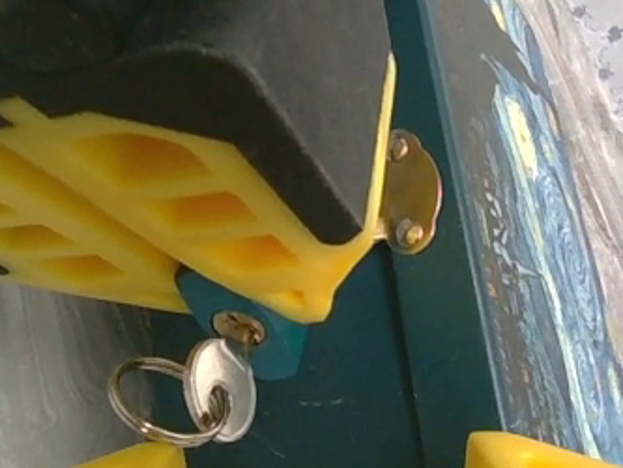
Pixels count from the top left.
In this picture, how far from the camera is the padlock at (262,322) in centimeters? 10.5
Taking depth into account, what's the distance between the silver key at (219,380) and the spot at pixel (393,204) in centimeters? 4.2
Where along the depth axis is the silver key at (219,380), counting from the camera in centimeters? 10.7
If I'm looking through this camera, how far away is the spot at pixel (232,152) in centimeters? 6.4
